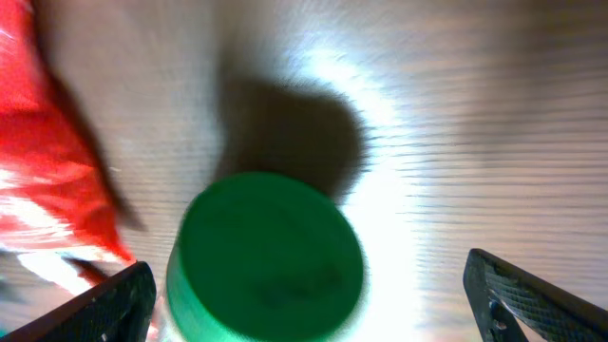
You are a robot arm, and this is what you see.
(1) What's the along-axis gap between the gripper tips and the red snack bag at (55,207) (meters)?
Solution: 0.031 meters.
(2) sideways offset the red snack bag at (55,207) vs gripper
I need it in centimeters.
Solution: 9.7 centimeters to the left.
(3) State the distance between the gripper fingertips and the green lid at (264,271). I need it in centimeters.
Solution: 1.3 centimeters.
